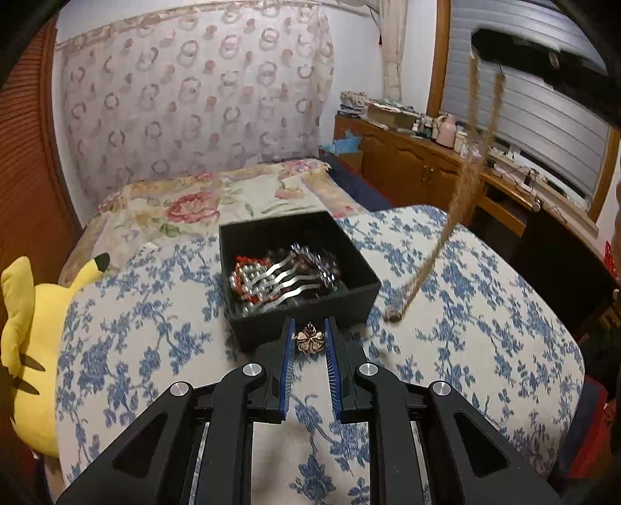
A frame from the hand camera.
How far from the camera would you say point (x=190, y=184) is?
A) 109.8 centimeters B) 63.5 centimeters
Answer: A)
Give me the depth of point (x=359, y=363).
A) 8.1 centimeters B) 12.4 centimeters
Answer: A)
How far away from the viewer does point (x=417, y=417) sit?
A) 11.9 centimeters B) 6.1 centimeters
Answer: B)
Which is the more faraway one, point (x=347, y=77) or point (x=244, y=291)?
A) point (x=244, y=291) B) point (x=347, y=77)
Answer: B)
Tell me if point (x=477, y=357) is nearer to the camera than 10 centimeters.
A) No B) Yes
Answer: A)
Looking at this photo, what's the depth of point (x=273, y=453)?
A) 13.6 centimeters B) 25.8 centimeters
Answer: A)
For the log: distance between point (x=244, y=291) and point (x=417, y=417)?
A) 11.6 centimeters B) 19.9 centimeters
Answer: B)
